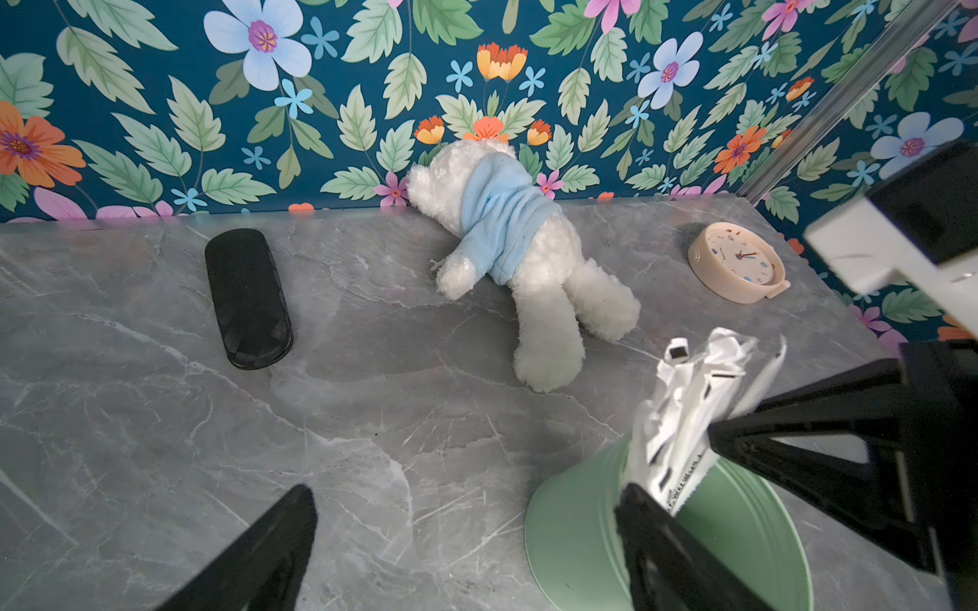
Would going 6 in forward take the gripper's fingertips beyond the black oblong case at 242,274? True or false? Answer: false
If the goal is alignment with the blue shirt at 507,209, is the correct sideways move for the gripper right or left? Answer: right
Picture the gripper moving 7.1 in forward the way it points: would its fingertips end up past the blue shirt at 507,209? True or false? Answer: false
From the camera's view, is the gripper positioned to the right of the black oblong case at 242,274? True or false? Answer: true
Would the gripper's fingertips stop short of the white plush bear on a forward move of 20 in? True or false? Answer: false
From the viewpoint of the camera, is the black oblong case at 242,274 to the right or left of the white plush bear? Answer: left
